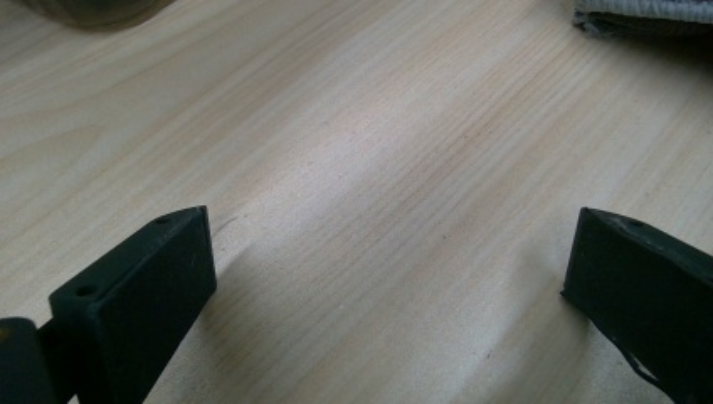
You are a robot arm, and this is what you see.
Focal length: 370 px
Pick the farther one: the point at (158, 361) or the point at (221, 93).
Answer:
point at (221, 93)
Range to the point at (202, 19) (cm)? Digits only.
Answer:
14.4
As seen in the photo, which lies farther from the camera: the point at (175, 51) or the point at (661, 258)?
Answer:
point at (175, 51)
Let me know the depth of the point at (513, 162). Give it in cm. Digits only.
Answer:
11.4
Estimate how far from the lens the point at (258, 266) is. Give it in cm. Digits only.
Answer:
10.0
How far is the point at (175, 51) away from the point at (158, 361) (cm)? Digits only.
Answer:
11.6
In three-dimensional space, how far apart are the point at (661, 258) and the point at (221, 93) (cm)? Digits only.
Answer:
12.9
